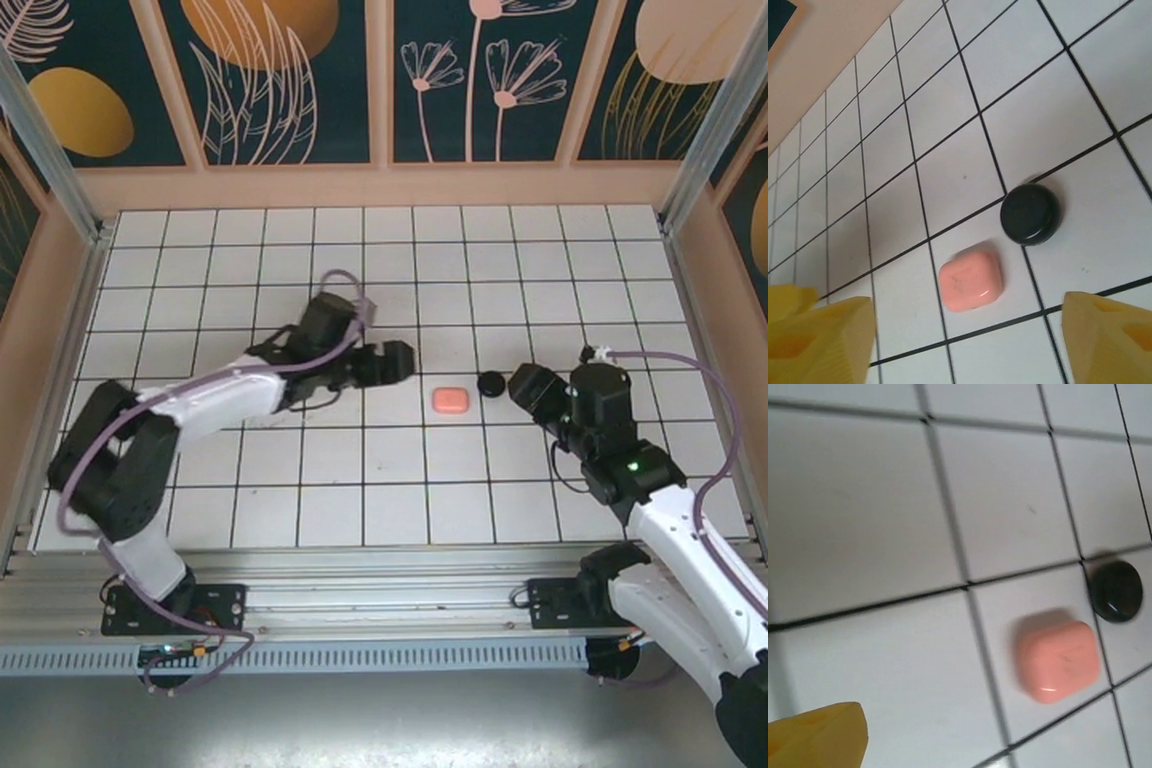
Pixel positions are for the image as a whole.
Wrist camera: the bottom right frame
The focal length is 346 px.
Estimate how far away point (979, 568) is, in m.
0.208
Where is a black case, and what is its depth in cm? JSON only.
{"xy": [1117, 590], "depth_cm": 25.1}
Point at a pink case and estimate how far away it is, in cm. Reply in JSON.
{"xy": [1056, 659], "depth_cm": 20.7}
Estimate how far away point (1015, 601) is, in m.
0.221
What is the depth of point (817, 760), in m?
0.076
